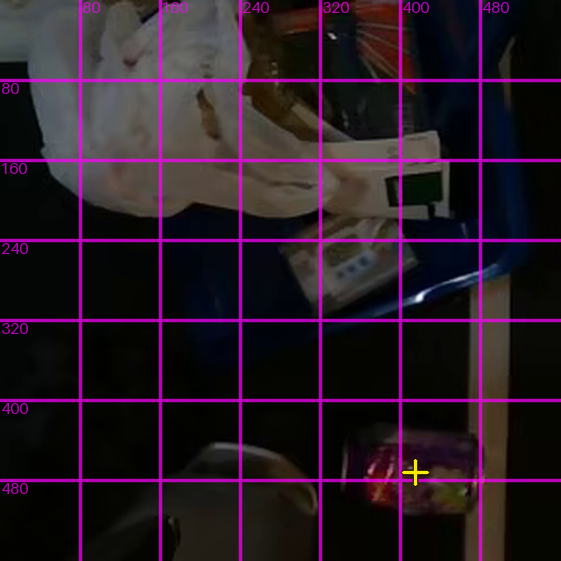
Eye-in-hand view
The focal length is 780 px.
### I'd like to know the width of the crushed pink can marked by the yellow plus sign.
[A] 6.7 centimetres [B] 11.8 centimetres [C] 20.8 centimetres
[A] 6.7 centimetres

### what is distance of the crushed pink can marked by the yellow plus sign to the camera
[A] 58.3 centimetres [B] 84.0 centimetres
[A] 58.3 centimetres

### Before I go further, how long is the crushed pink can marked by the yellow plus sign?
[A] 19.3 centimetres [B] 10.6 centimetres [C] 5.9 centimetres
[B] 10.6 centimetres

